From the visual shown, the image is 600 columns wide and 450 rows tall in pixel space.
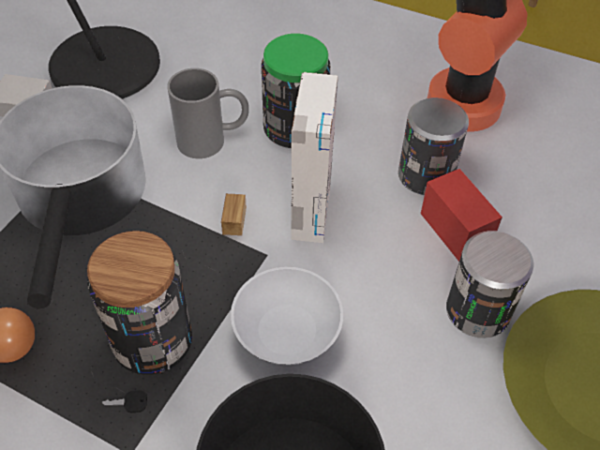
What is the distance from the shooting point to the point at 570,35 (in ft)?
8.195

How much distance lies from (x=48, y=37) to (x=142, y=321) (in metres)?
0.629

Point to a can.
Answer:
(488, 283)

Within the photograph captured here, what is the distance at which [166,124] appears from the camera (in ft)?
3.428

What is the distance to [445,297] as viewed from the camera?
0.876 meters

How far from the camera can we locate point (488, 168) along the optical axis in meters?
1.002

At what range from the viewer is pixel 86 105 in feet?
3.186

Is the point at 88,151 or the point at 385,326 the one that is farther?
the point at 88,151

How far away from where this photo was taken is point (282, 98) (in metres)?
0.944

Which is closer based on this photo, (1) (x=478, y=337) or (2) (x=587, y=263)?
(1) (x=478, y=337)

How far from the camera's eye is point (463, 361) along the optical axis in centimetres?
82.5

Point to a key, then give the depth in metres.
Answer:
[130,401], 0.786 metres

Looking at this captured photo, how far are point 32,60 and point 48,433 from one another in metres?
0.600

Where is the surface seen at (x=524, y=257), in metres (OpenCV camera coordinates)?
(0.234, 0.034, 0.778)

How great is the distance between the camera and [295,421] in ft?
2.545

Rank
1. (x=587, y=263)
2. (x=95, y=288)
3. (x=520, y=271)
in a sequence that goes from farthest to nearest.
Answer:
1. (x=587, y=263)
2. (x=520, y=271)
3. (x=95, y=288)

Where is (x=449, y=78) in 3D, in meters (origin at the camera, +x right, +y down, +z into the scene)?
(0.205, -0.201, 1.024)

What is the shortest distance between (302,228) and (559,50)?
1856 millimetres

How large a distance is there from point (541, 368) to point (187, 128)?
51.8cm
